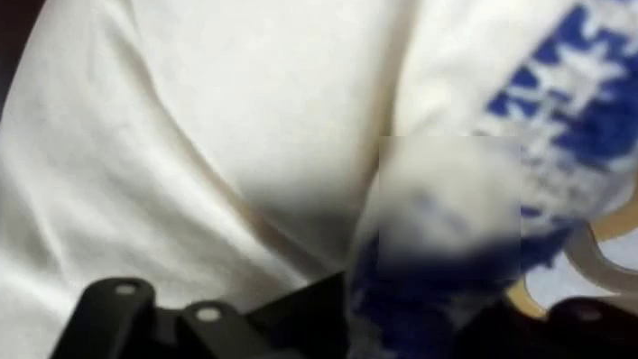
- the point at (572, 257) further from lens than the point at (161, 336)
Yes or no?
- Yes.
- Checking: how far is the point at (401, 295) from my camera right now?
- Around 12.3 cm.
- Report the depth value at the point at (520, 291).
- Around 50.5 cm.
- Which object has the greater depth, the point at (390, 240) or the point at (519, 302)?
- The point at (519, 302).
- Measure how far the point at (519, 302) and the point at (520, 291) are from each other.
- Around 1.0 cm.
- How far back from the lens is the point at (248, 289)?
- Around 14.6 cm.
